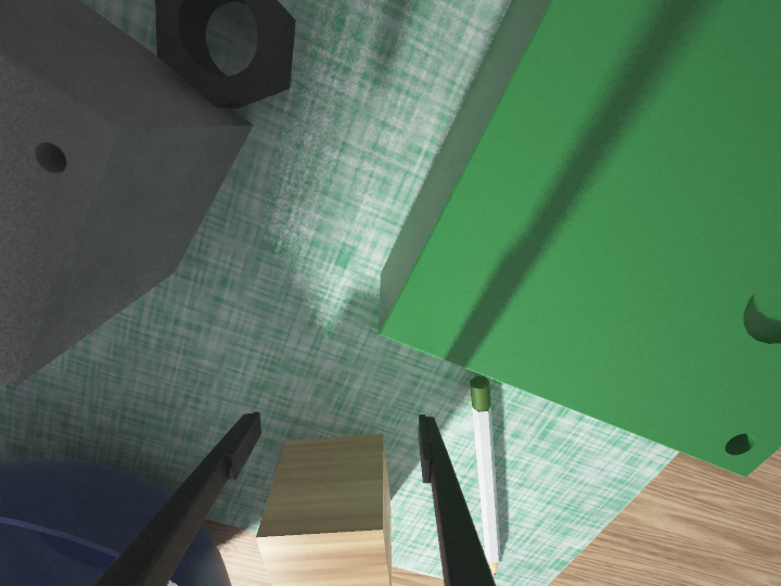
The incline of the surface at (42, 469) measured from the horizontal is 55 deg.
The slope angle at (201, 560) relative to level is 63 deg.
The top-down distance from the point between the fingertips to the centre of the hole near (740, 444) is 13.0 centimetres.
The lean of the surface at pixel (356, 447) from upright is 0 deg.
